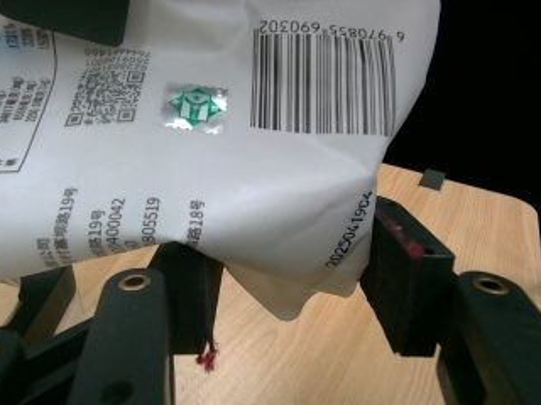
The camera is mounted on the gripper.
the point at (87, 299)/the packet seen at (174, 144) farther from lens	the point at (87, 299)
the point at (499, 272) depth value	26.6 centimetres
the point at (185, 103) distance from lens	6.7 centimetres
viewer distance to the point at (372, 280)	8.2 centimetres
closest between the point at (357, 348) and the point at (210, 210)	the point at (210, 210)
